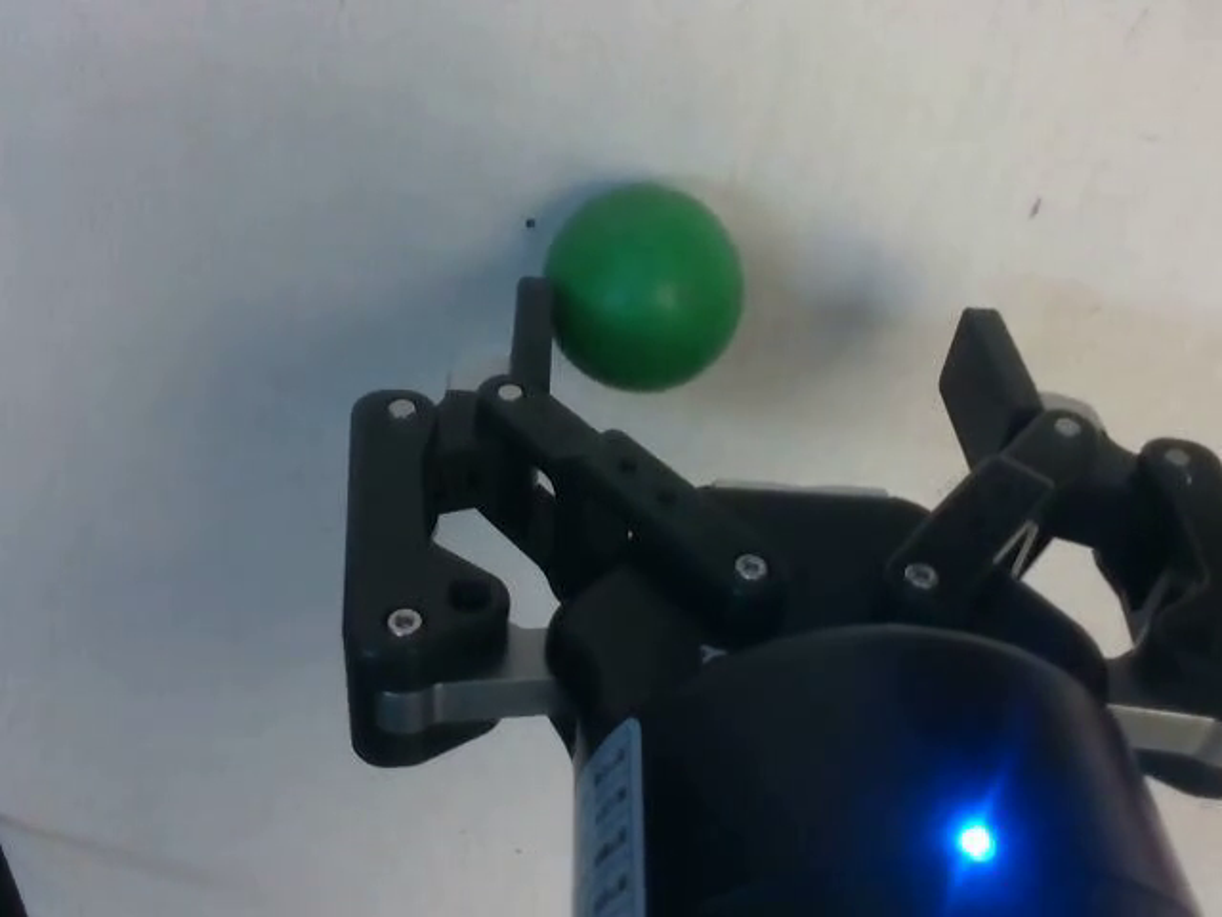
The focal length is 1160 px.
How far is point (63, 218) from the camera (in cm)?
26.7
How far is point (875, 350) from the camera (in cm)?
29.0
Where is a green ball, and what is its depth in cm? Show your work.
Position in the image: (646, 285)
Endpoints: (626, 184), (666, 388)
Size in pixels = √((666 - 626)² + (388 - 184)²) = 208 px
Physical size ≈ 4.3 cm
Distance = focal length × physical size / size in pixels = 1160 × 4.3 / 208 = 24.0 cm
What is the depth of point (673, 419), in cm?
30.6
